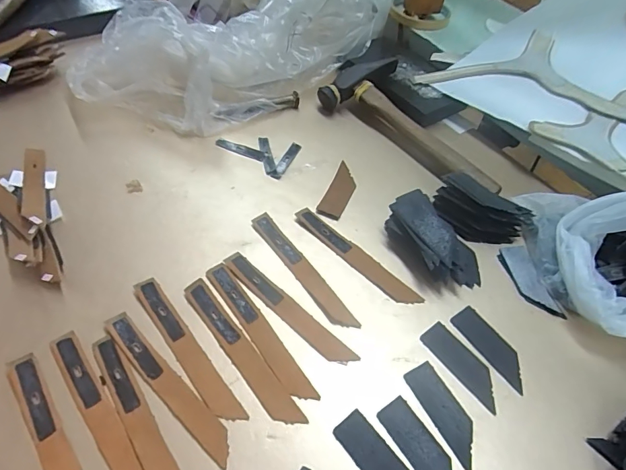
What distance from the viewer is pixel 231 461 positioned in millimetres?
249

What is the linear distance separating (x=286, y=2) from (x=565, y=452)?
460mm

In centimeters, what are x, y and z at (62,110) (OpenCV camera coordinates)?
(-26.4, -13.1, 44.1)

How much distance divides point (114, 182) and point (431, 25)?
1.397ft

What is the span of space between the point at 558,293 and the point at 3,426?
39.3cm

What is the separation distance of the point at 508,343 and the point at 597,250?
0.122 meters

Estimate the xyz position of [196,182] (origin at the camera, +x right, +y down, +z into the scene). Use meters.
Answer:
(-0.108, -0.049, 0.391)

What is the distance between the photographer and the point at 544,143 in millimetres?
402

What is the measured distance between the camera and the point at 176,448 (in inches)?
9.85

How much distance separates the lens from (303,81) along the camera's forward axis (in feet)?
1.557

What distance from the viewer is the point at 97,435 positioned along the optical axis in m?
0.250

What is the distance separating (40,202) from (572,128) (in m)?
0.485

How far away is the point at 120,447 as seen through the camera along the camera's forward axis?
247 mm

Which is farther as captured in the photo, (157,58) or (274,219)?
(157,58)

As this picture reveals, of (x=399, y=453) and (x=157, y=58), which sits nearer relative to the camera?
(x=399, y=453)

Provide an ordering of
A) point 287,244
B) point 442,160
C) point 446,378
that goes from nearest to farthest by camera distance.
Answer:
point 446,378
point 287,244
point 442,160

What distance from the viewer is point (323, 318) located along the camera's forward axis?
31.1cm

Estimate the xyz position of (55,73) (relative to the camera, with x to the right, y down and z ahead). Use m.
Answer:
(-0.298, -0.186, 0.484)

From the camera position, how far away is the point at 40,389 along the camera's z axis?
0.264 meters

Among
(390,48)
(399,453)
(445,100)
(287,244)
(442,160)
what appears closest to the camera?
(399,453)

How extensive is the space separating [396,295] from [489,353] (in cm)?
7.7

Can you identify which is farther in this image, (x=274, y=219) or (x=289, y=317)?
(x=274, y=219)

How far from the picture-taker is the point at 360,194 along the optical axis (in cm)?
39.7
